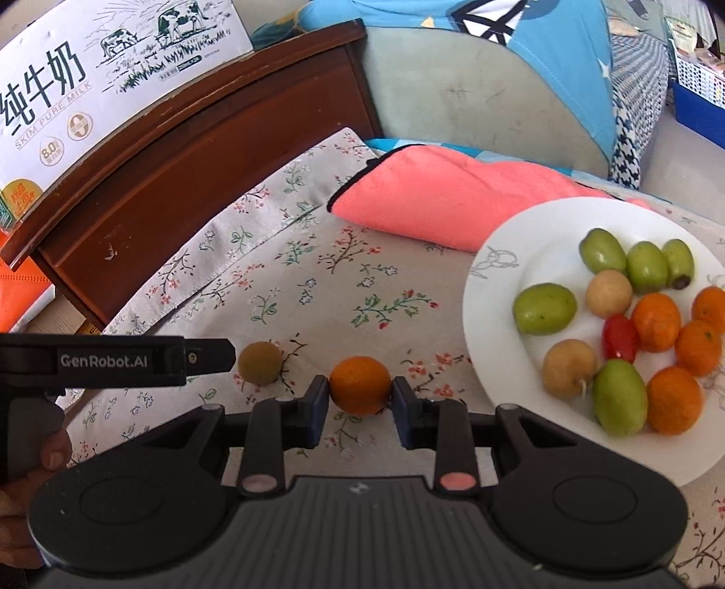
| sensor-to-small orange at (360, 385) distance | 137 mm |
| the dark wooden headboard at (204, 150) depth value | 305 mm |
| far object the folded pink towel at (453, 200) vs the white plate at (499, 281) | the folded pink towel |
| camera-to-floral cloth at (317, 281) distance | 262 mm |
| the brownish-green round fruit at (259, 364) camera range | 201 mm |
